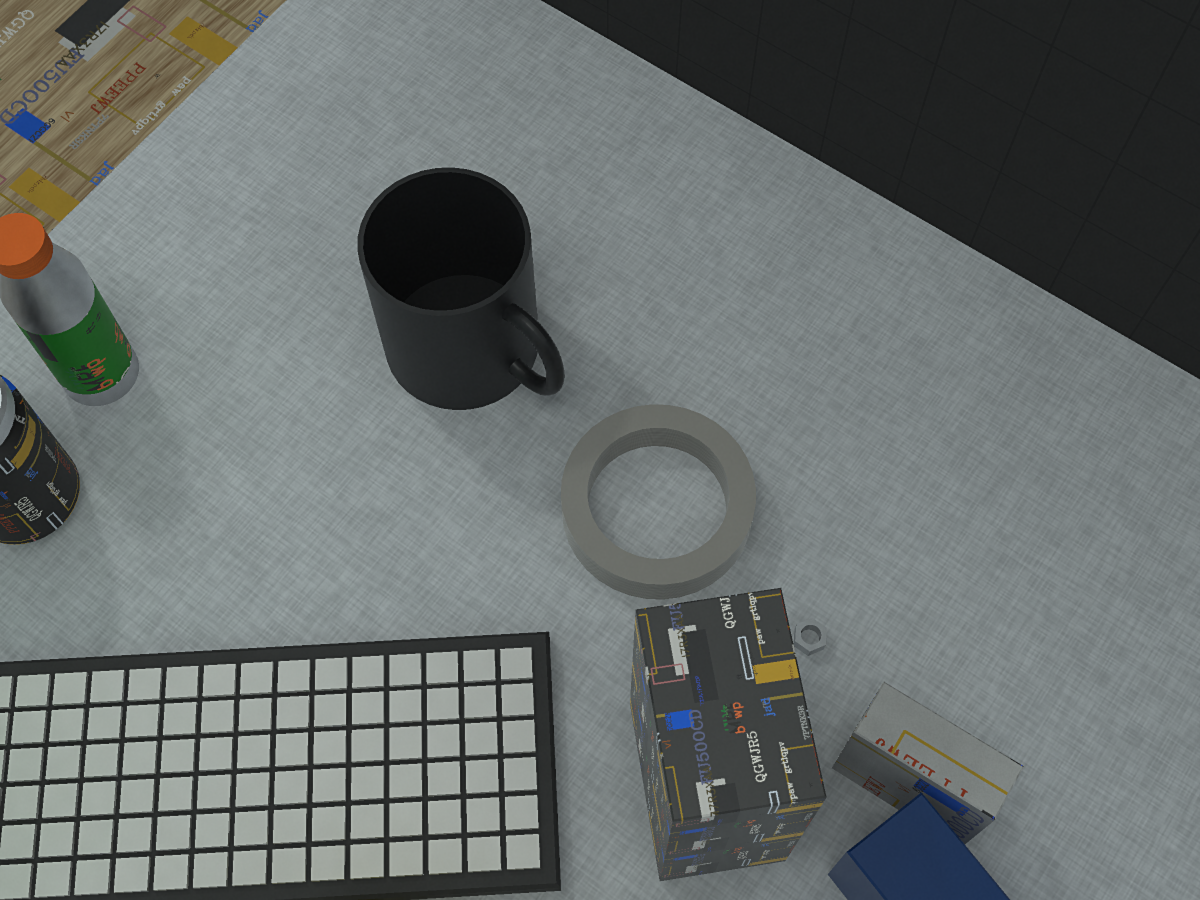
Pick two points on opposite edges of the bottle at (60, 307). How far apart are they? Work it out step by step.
Real size: about 4.3 cm
Edges: (23, 332), (94, 285)
Size in the image = sqrt((94 - 23)^2 + (332 - 285)^2) = 85 px
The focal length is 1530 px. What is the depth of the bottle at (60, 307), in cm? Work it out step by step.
Distance from the camera = focal length * real size / size in the image = 1530 * 4.3 / 85 = 77.4 cm
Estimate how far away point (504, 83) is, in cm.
95.6
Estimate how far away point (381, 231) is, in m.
0.812
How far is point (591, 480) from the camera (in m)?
0.833
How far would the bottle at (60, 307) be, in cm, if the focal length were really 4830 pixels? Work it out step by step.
Distance from the camera = focal length * real size / size in the image = 4830 * 4.3 / 85 = 244.3 cm
